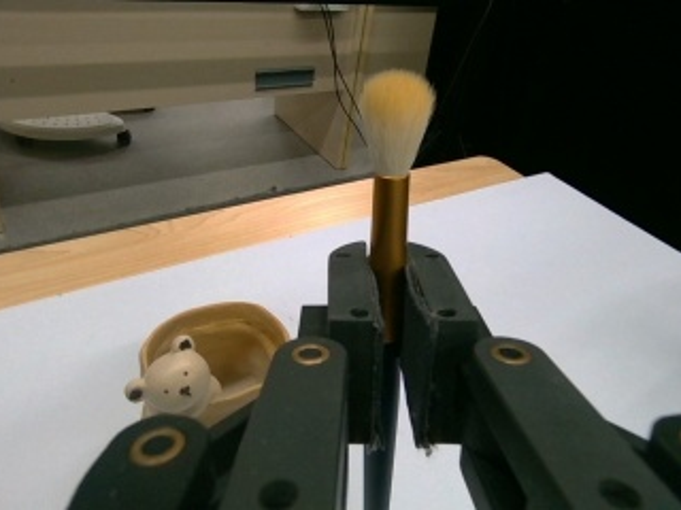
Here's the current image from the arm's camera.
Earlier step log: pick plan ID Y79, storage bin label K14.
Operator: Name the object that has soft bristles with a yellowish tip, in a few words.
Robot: A makeup-style brush
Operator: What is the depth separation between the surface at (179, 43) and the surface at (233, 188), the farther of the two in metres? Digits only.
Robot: 0.360
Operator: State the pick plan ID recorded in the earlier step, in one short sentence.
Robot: The pick plan ID was Y79.
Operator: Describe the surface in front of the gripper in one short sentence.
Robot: It is a light wooden table mostly covered by a white sheet.
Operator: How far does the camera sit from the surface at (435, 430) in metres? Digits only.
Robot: 0.083
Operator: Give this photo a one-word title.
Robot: Grasped
